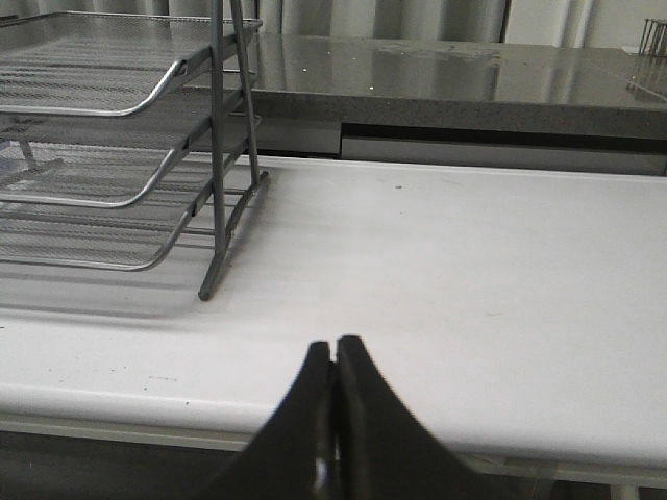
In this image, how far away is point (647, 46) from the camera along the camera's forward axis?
47.21 inches

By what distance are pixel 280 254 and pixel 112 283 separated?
0.161 m

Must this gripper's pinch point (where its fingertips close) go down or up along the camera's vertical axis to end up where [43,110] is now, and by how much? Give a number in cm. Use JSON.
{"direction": "up", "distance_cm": 12.3}

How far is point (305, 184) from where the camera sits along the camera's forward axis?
2.287 feet

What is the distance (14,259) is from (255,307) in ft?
0.667

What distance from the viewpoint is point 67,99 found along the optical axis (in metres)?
0.392

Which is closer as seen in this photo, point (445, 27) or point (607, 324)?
point (607, 324)

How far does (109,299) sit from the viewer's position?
450 millimetres

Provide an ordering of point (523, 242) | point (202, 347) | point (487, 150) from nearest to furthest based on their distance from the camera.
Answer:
point (202, 347) → point (523, 242) → point (487, 150)

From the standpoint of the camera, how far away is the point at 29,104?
38.0 centimetres

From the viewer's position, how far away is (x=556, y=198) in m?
0.689

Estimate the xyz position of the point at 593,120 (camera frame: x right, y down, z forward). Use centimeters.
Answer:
(35.5, -16.4, 71.4)

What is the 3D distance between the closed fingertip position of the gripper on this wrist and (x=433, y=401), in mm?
265

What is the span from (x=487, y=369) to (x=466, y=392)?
0.033 m

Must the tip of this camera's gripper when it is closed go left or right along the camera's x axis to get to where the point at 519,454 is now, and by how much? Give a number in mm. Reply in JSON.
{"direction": "right", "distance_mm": 117}

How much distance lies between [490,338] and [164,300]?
0.926 ft

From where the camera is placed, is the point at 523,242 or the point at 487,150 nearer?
the point at 523,242

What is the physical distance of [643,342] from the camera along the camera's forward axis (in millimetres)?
429

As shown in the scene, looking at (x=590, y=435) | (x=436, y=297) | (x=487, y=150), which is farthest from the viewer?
(x=487, y=150)

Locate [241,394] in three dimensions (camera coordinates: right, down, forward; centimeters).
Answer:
(-6.8, 11.0, 36.1)

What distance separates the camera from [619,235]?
60.1 cm

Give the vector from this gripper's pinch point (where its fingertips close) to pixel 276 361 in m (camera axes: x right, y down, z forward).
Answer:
(-0.047, 0.062, 0.272)

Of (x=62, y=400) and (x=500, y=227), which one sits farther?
(x=500, y=227)

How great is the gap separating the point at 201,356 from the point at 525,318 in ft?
0.907

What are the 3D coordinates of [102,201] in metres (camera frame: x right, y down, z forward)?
(-0.170, -0.027, 0.371)

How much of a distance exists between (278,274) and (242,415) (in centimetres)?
17.1

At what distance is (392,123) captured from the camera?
743 millimetres
